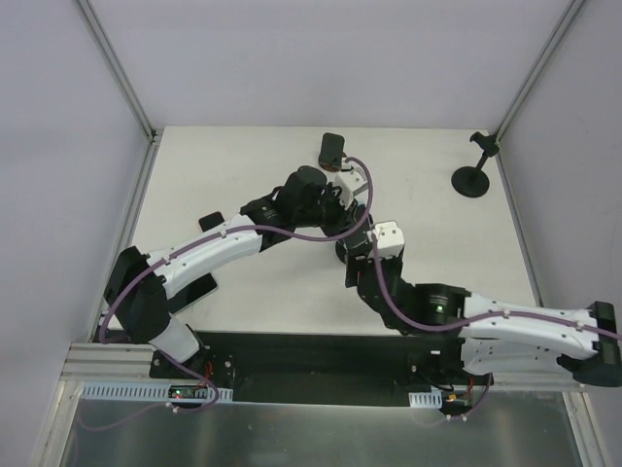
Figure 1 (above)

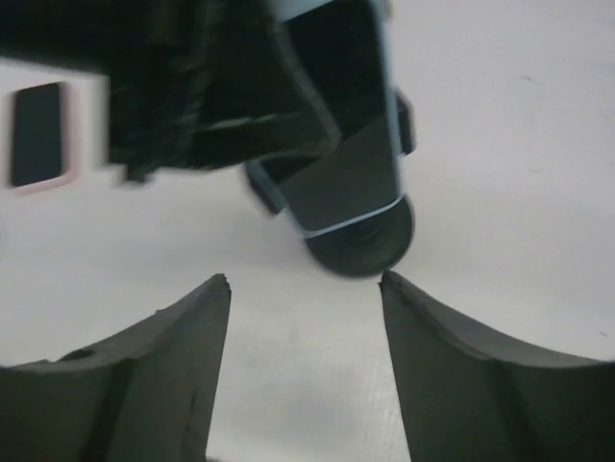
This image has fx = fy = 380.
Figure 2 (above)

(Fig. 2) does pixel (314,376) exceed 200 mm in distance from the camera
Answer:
yes
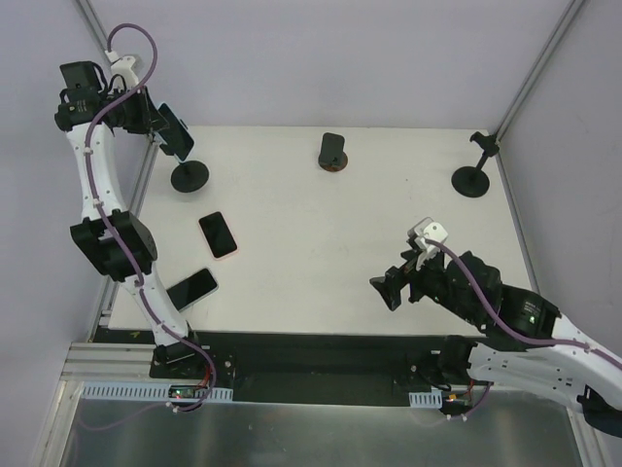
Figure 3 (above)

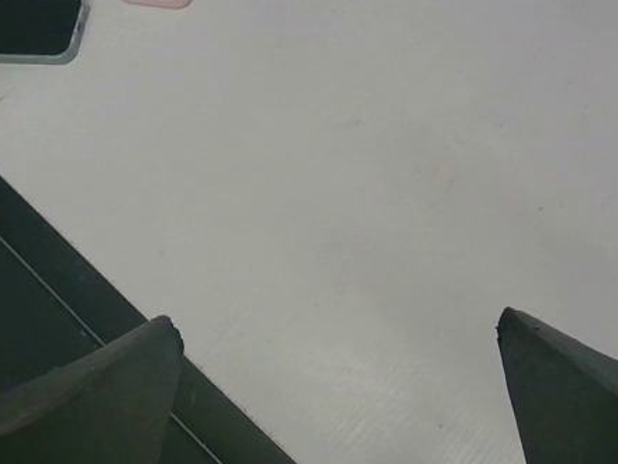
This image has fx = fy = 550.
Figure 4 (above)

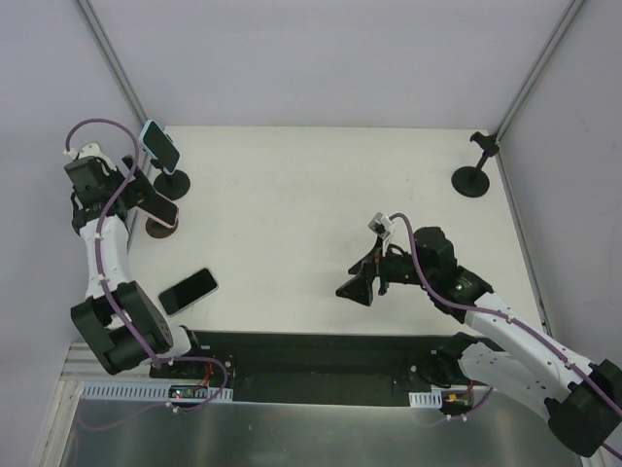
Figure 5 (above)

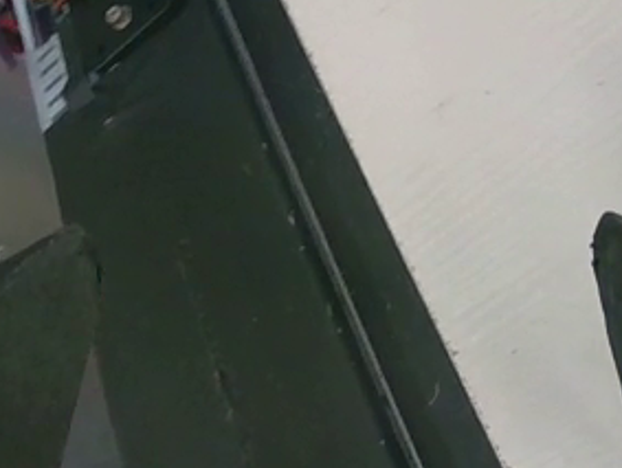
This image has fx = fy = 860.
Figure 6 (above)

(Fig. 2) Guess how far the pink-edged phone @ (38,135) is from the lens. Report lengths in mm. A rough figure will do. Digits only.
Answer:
449
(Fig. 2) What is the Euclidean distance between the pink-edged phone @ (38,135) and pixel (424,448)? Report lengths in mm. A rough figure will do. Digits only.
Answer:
531
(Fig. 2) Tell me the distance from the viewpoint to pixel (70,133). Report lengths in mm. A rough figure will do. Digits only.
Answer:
452
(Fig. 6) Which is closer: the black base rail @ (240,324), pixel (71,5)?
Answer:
black base rail @ (240,324)
